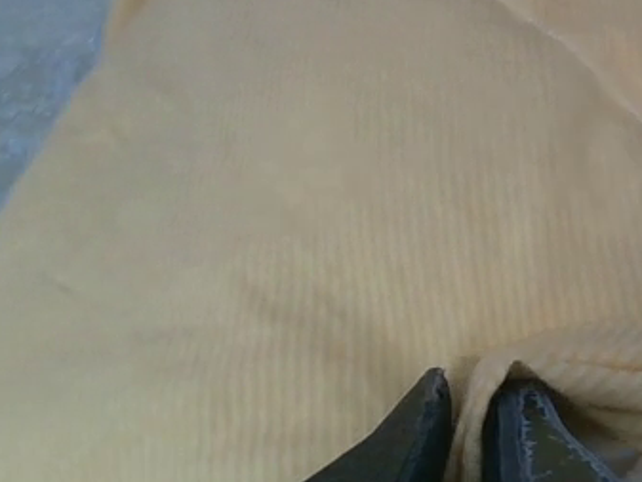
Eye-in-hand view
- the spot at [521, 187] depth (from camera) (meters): 0.17
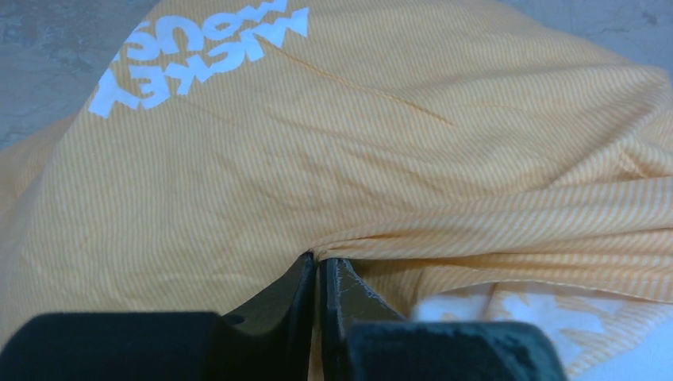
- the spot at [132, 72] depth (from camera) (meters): 0.20
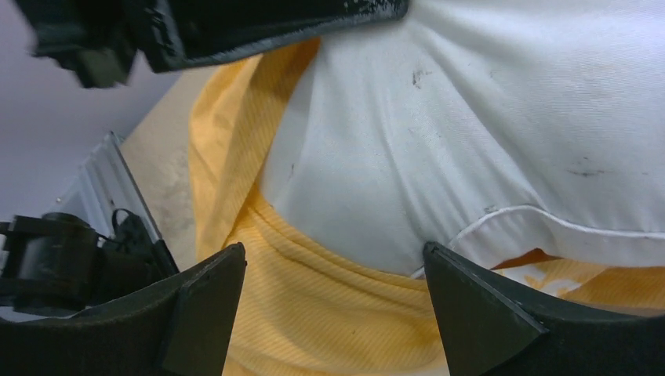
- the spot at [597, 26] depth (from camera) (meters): 0.10
